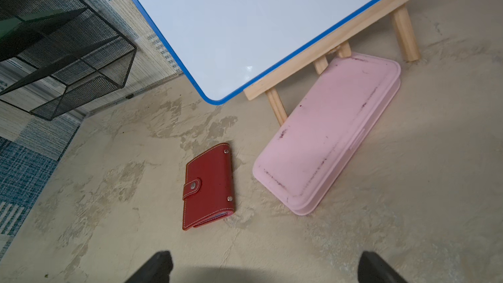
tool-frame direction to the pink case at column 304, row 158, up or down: down
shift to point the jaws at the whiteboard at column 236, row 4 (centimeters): left 3 / up 10
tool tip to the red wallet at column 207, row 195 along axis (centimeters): 18
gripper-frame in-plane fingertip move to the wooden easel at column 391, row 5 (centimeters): right 13 / up 10
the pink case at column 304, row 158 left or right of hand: right
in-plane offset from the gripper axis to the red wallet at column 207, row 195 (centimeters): left 8 / down 12
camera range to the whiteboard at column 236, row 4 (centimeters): 24
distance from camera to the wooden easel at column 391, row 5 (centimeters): 23
